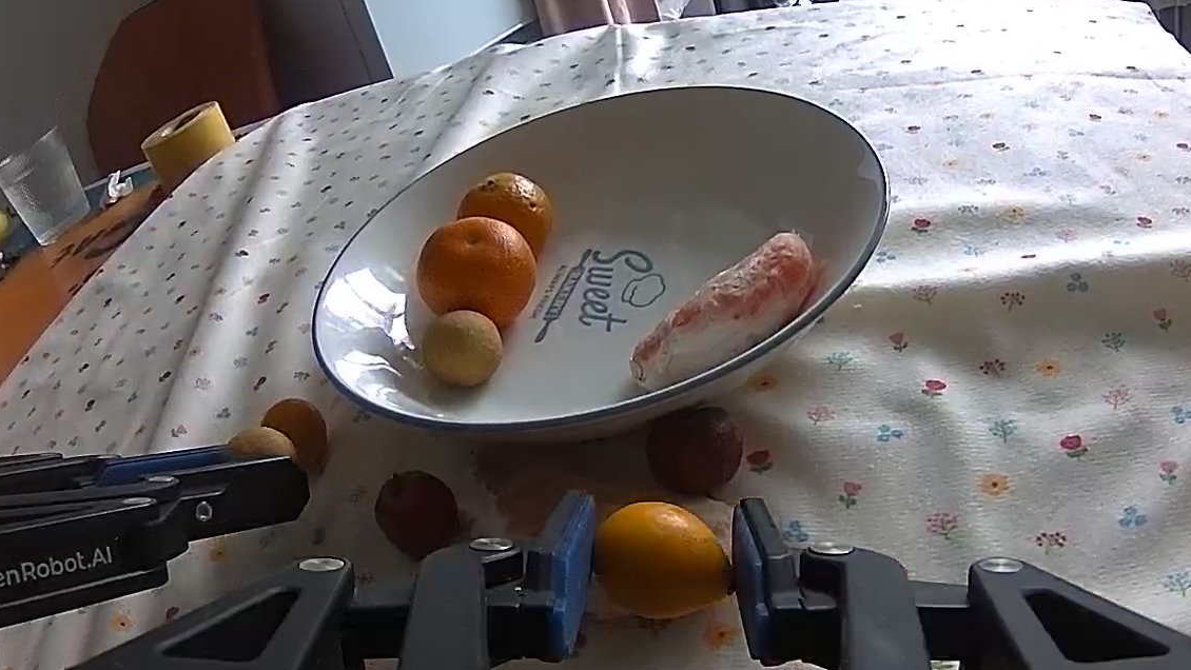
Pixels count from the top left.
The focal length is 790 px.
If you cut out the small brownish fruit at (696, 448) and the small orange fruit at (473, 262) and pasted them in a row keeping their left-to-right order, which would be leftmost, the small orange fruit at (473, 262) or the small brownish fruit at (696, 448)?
the small orange fruit
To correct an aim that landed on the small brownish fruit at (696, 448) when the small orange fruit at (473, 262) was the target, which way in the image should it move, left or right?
left
